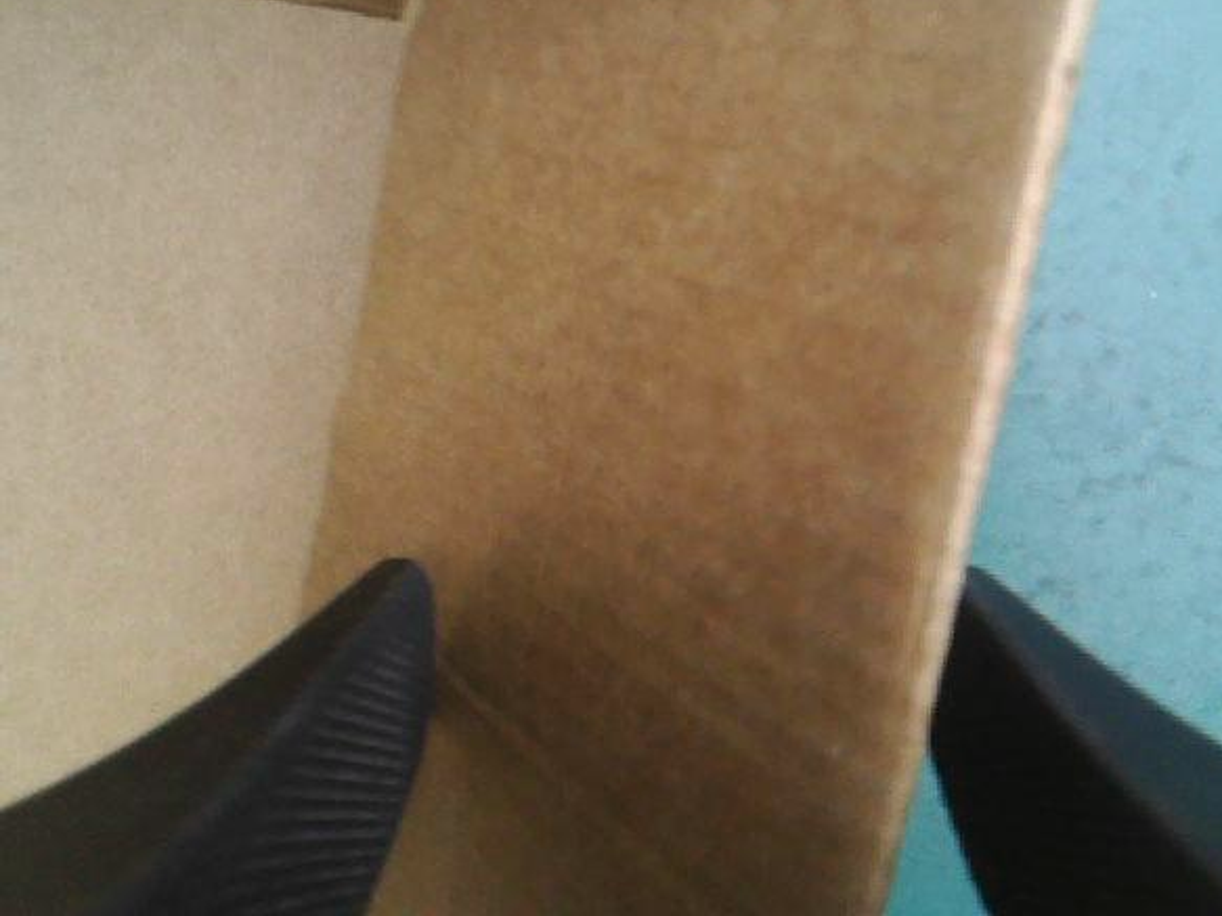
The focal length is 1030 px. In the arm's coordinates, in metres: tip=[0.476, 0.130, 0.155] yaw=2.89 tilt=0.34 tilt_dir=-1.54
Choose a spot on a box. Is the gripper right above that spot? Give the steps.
Box: pixel (571, 260)
Where the gripper would land: (679, 636)
Offset right in the image ≈ -0.012 m
Offset up in the image ≈ 0.044 m
Image right, in the arm's axes = (cos(yaw), sin(yaw)) = (cos(2.89), sin(2.89)) = (-0.969, 0.249)
Image up, in the arm's axes = (-sin(yaw), cos(yaw)) = (-0.249, -0.969)
Move = offset right × image right + offset up × image up = -0.012 × (-0.969, 0.249) + 0.044 × (-0.249, -0.969) = (0.001, -0.046) m
Target = tip + move = (0.476, 0.130) + (0.001, -0.046) = (0.477, 0.084) m
Length of the move = √(0.001² + (-0.046)²) = 0.046 m
Lined up (within 0.02 m)? 0.046 ≥ 0.02, so no
